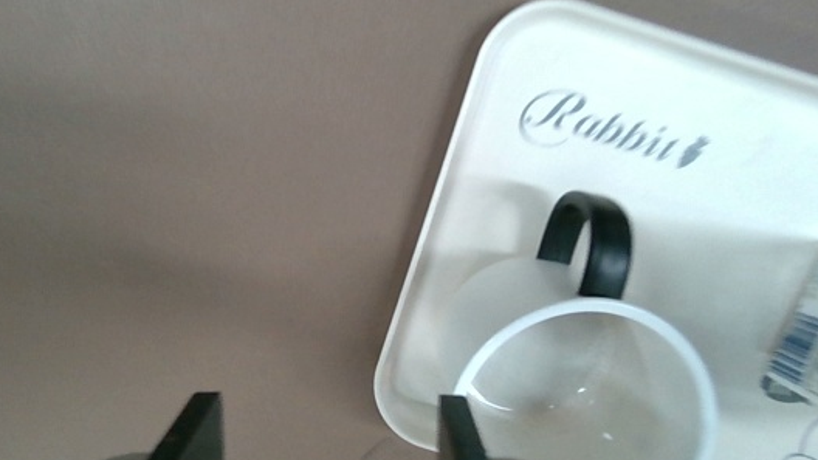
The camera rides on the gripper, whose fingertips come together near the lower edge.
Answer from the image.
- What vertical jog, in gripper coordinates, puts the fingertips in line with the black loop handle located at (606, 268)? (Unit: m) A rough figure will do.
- Shift 0.04 m up.
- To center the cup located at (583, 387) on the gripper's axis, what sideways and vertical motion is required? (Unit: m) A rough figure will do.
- Move 0.12 m right and 0.03 m down.
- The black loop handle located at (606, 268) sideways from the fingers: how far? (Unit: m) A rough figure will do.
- 0.10 m right, more or less.
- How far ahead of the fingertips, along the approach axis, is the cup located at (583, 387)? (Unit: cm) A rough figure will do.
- Looks like 13 cm.
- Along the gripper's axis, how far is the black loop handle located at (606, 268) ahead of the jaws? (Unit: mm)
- 53 mm or so.
